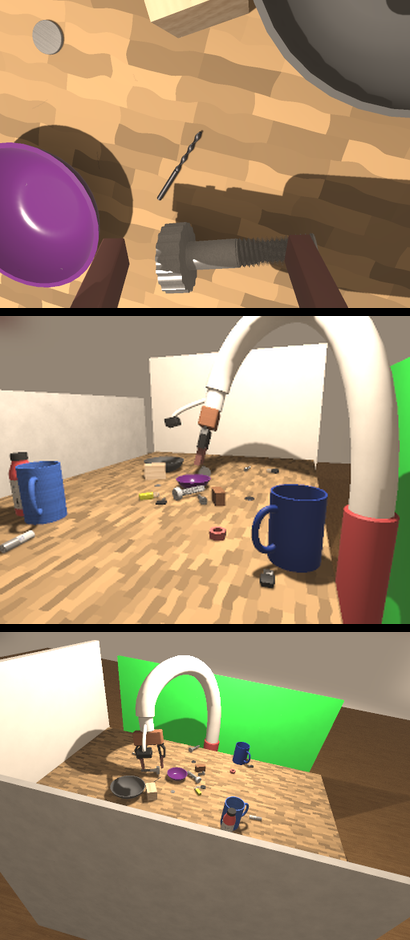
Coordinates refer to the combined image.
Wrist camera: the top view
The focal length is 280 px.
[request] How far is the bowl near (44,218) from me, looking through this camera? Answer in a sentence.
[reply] In this image, the depth of the bowl near (44,218) is roughly 19.0 cm.
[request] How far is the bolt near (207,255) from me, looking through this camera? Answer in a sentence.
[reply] In this image, the depth of the bolt near (207,255) is roughly 15.1 cm.
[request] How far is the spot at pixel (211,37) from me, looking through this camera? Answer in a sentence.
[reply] In this image, the depth of the spot at pixel (211,37) is roughly 14.8 cm.
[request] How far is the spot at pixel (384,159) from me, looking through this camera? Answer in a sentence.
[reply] In this image, the depth of the spot at pixel (384,159) is roughly 14.9 cm.
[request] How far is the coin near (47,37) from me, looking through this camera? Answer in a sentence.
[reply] In this image, the depth of the coin near (47,37) is roughly 16.0 cm.
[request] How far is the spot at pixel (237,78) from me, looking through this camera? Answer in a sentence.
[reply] In this image, the depth of the spot at pixel (237,78) is roughly 15.1 cm.
